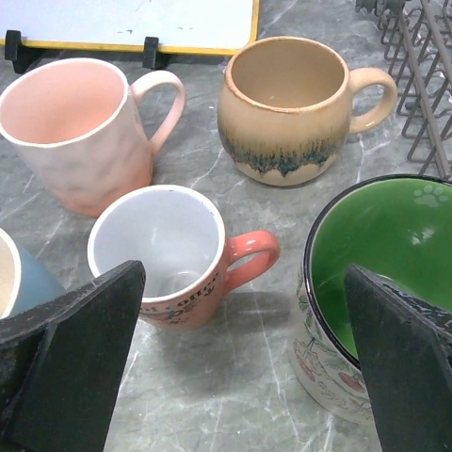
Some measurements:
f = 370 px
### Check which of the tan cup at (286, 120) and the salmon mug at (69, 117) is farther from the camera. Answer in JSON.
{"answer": "salmon mug"}

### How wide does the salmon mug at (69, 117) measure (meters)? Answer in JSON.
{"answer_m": 0.109}

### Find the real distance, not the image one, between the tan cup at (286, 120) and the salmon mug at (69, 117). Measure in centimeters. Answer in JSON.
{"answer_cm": 17.5}

